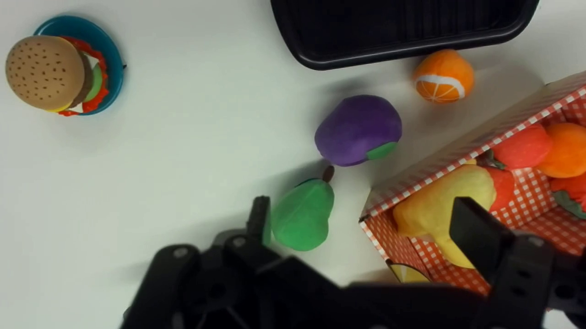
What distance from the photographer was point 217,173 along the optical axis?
387 mm

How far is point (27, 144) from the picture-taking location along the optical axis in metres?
0.377

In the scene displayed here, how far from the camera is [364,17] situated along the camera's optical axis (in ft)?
1.119

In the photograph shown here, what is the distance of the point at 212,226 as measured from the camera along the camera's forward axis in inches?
15.90

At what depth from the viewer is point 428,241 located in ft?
1.299

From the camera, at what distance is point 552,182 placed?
37.2 cm

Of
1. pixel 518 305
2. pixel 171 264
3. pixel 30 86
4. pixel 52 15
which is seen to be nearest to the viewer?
pixel 518 305

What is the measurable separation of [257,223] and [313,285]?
47 mm

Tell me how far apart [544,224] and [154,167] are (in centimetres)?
45.3

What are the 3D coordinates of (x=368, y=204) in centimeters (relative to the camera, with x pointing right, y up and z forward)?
(7.2, -3.8, 32.7)

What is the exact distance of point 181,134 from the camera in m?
0.375

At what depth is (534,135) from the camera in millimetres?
318

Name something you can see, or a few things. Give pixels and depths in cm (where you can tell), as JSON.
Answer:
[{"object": "yellow toy", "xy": [425, 214], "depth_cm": 30.8}, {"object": "box", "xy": [439, 162]}, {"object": "purple toy", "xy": [359, 130], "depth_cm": 31.4}, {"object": "green pear", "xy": [304, 214], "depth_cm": 33.7}]

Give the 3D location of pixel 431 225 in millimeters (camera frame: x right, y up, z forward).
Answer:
(128, -55, 311)

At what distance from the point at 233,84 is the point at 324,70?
0.099 m

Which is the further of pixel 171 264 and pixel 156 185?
pixel 156 185

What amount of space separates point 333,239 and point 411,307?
1.072ft
